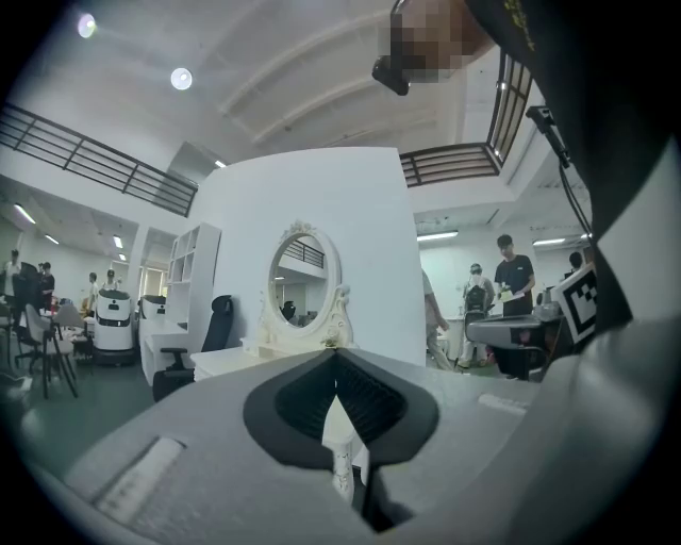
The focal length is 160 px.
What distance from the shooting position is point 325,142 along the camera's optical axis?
4068mm

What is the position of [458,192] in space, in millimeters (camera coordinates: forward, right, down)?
(2095, 1950, -1277)

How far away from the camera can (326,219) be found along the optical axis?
0.97 metres

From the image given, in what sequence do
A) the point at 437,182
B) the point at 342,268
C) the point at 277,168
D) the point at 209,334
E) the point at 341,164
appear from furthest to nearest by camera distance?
the point at 437,182
the point at 277,168
the point at 209,334
the point at 341,164
the point at 342,268

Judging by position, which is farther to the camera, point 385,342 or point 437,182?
point 437,182

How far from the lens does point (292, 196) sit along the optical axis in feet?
3.81

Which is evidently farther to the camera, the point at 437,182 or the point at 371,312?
the point at 437,182

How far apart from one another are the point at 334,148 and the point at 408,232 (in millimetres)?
927

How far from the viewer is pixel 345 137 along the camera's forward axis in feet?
12.87

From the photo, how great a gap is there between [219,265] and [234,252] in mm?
311

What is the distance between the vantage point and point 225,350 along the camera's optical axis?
2.899 ft

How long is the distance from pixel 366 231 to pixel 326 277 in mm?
336

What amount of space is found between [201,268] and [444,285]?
426.1 centimetres

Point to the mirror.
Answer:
(302, 283)

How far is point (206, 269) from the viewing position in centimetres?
143.8

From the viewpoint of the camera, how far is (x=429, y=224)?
314.9 centimetres

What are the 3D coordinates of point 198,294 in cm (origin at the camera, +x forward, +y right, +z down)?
(131.3, -141.5, 24.2)

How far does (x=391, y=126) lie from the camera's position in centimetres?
351.9
